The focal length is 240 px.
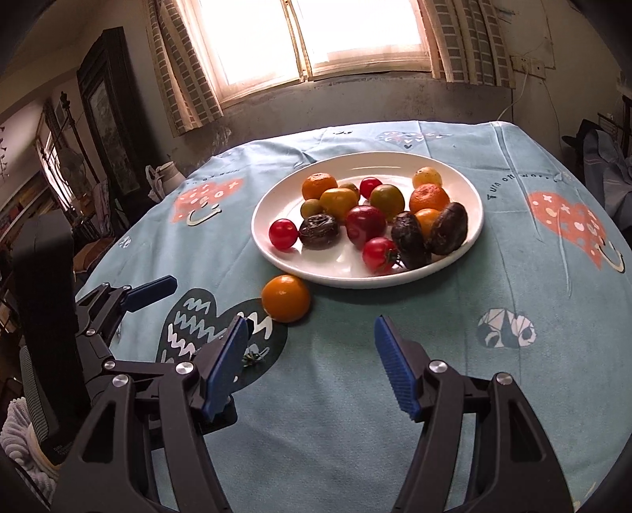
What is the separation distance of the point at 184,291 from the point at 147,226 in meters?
0.259

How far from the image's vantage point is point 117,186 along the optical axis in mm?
1363

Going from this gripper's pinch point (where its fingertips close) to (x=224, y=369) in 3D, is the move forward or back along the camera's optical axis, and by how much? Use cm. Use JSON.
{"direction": "back", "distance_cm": 4.6}

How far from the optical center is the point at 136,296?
6.30 inches

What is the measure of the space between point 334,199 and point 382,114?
90.3cm

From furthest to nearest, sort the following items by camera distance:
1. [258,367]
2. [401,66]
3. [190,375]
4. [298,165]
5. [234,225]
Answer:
1. [401,66]
2. [298,165]
3. [234,225]
4. [258,367]
5. [190,375]

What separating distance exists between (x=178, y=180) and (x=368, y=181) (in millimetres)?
970

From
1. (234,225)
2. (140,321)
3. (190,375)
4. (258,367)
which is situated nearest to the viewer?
(190,375)

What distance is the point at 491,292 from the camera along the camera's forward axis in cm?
15.7

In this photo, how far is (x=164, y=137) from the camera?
1236 mm

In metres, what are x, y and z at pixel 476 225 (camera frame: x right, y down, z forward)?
(0.145, -0.029, 0.179)

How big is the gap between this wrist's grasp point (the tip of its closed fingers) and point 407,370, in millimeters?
63

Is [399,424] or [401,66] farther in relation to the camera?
[401,66]

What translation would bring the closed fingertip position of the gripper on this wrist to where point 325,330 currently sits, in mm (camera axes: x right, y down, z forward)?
(9, 20, 53)

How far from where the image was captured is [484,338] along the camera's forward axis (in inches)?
5.40

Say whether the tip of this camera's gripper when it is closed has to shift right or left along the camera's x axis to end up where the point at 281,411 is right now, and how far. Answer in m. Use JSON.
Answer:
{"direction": "left", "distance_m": 0.023}

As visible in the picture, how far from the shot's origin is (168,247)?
33.1 centimetres

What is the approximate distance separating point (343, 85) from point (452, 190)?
899 millimetres

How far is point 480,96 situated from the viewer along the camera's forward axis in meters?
0.663

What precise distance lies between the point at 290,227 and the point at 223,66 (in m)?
1.326

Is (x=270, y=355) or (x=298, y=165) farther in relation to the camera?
(x=298, y=165)

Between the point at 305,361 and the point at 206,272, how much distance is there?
0.172 meters

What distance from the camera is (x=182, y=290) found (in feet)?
0.849

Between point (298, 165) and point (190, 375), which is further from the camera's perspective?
point (298, 165)

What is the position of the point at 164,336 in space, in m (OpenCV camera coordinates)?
(-0.157, 0.082, 0.212)

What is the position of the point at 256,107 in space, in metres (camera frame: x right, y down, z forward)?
(-0.278, -0.746, 1.009)

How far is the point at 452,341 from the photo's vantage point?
0.146 meters
